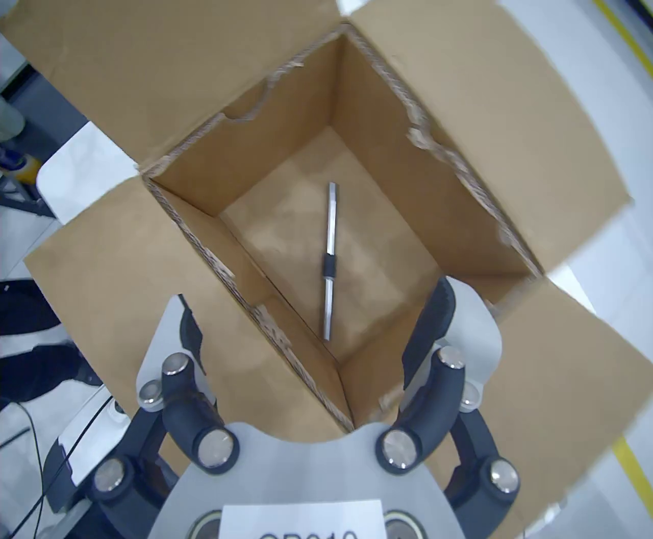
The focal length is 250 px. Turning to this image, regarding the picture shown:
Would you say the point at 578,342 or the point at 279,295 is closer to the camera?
the point at 578,342

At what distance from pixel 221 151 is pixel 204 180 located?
0.04 m

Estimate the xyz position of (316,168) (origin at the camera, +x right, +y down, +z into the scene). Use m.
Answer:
(-0.009, -0.144, 0.369)

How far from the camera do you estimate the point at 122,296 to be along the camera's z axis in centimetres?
19.8

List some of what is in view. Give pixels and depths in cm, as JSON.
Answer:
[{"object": "thin silver rod", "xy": [330, 241], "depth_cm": 36.0}, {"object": "box", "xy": [459, 101], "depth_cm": 21.7}]

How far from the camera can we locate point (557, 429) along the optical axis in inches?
7.47

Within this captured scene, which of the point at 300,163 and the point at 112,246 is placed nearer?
the point at 112,246

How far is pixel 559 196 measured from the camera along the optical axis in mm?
217

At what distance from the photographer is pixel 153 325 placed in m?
0.20

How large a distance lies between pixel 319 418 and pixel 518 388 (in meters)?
0.18

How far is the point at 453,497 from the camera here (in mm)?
64

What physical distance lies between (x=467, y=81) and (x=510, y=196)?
0.11 metres

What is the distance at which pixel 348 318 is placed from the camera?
0.37 meters

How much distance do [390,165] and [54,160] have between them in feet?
1.66

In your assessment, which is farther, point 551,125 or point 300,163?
point 300,163

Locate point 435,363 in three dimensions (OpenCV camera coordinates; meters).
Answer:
(0.035, 0.030, 0.076)

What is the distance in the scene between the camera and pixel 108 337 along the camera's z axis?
0.631 feet

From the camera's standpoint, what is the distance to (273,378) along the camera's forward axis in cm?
20.6
